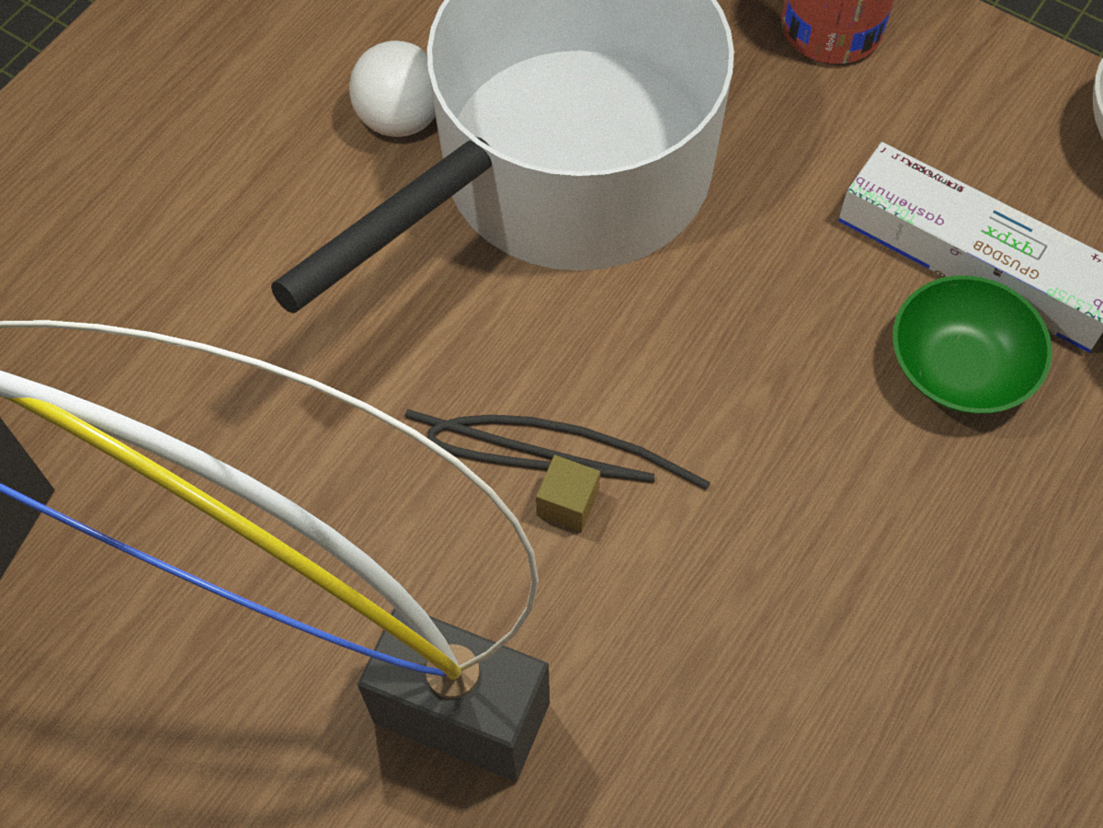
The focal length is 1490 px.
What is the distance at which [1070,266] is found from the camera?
983 mm

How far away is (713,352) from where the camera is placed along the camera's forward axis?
100.0 cm

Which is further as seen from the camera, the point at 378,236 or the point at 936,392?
the point at 936,392

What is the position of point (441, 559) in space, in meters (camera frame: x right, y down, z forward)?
(-0.069, 0.092, 0.934)

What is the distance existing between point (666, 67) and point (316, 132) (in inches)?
10.25

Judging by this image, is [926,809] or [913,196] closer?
[926,809]

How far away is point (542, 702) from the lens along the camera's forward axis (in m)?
0.854

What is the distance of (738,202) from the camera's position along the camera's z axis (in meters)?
1.054

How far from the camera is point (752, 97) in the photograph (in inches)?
43.16

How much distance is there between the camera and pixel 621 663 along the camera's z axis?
90.3cm

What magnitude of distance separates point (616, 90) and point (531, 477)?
0.316 m

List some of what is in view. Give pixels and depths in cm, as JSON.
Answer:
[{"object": "bowl", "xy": [972, 344], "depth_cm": 99.6}, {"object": "ball", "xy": [392, 88], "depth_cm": 102.7}]

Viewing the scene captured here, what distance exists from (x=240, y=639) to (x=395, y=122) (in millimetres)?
375

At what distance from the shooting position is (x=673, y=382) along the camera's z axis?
3.247ft

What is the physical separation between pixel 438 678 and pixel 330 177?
1.371 feet

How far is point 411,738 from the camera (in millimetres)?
879

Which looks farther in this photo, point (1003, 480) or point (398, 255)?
point (398, 255)

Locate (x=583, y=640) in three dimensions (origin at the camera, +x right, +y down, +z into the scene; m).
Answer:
(0.019, 0.139, 0.910)
